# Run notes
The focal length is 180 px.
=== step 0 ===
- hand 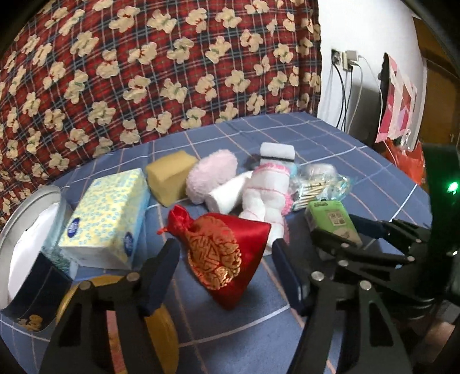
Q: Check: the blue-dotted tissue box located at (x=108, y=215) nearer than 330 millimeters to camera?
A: yes
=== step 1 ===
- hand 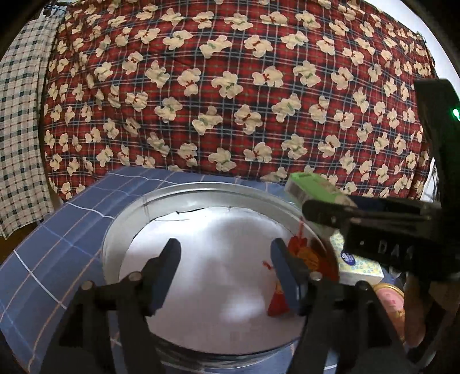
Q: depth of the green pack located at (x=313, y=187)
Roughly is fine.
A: ~142 millimeters
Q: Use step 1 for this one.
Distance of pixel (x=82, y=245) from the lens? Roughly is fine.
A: ~199 millimeters
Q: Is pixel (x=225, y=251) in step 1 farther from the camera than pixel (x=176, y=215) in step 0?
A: yes
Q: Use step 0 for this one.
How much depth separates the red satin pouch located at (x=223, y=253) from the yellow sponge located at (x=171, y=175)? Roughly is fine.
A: ~76 millimeters
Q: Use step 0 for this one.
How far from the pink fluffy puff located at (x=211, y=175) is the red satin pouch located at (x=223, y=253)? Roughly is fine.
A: ~96 millimeters
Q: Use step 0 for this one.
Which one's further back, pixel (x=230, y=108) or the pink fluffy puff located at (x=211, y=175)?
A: pixel (x=230, y=108)
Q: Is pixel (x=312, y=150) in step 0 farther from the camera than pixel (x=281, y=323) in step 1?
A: yes
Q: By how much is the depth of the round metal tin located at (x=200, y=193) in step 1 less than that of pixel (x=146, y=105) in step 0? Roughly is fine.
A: 76 millimeters
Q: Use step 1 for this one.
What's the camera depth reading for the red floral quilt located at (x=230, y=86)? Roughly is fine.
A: ~364 millimeters
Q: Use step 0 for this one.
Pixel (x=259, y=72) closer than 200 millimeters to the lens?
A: no
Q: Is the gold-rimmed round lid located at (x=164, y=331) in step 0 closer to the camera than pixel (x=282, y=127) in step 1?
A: yes
